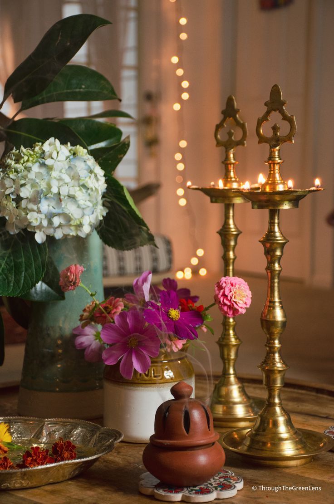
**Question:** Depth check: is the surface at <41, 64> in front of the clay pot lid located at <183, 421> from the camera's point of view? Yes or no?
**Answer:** No

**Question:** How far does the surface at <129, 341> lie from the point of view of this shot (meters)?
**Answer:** Close to 1.20 metres.

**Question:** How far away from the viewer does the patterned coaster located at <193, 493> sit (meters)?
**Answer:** Looks like 1.04 metres.

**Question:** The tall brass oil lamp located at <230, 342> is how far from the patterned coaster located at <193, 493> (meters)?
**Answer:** Around 0.34 metres, point to point.

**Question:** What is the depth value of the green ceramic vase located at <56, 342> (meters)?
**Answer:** 1.33 metres from the camera.

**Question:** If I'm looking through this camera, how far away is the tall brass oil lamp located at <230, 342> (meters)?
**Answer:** Depth: 1.36 metres.

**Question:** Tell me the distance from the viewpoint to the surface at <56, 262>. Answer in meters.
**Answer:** Around 1.33 metres.

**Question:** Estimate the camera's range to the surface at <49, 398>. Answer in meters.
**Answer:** I'd say 1.32 metres.

